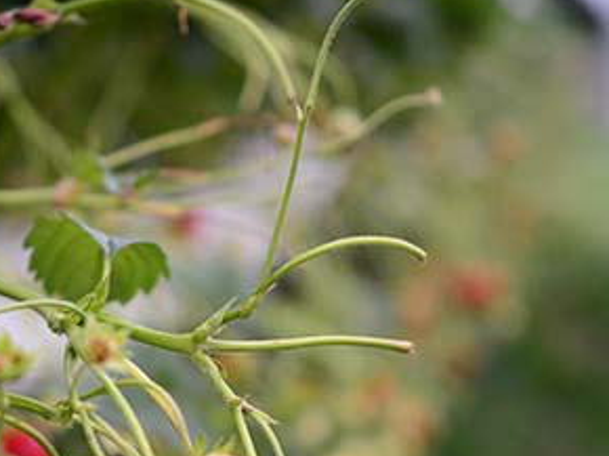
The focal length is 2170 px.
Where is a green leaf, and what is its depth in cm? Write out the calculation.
Location: (87, 259)
Opposite edges: (26, 244), (166, 276)
Span in pixels = √((166 - 26)² + (276 - 244)²) = 144 px
Actual span ≈ 3.8 cm
Distance = focal length · actual span / span in pixels = 2170 · 3.8 / 144 = 57.3 cm
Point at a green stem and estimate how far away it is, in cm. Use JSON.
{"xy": [307, 118], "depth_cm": 52.0}
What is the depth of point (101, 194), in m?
0.67
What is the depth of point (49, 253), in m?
0.57
